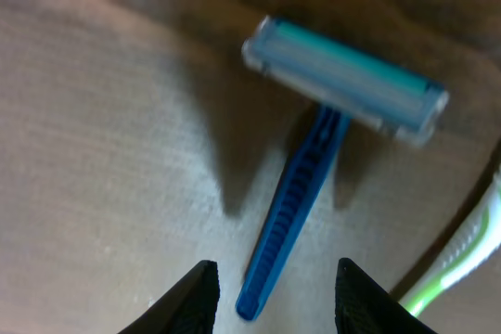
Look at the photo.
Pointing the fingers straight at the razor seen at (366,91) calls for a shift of 2 centimeters to the right and 6 centimeters up.
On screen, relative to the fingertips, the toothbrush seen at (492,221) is higher.
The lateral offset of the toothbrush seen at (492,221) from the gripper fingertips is 7 centimeters to the right.
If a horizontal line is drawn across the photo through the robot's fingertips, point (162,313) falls below it.
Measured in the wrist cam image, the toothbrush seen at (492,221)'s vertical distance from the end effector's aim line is 2 centimeters up.
